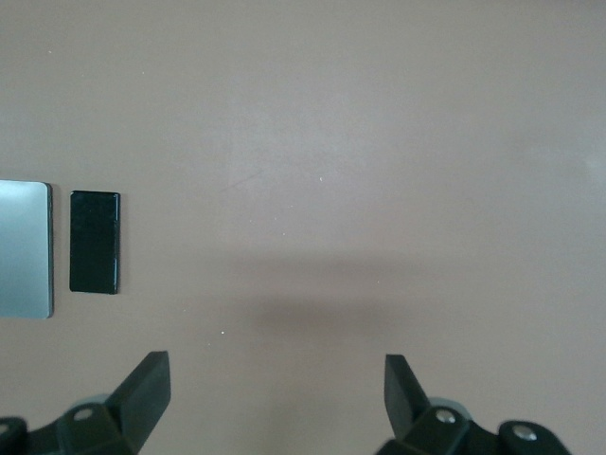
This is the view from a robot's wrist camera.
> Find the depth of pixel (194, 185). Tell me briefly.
Somewhere near 55.6 centimetres.
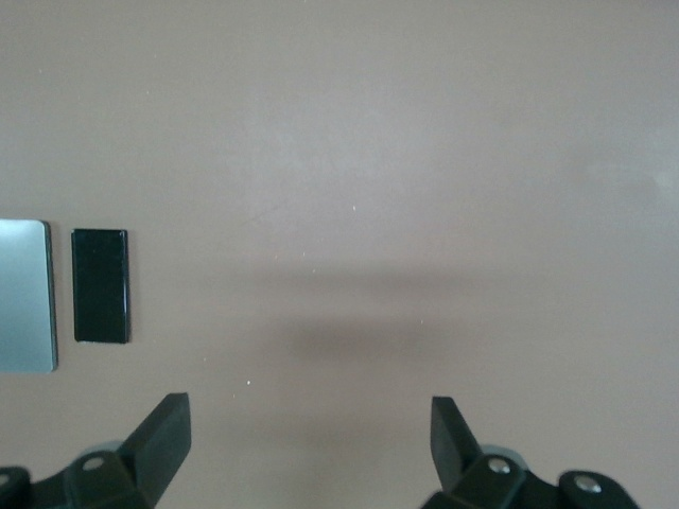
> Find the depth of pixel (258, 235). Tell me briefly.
Somewhere near 55.2 centimetres.
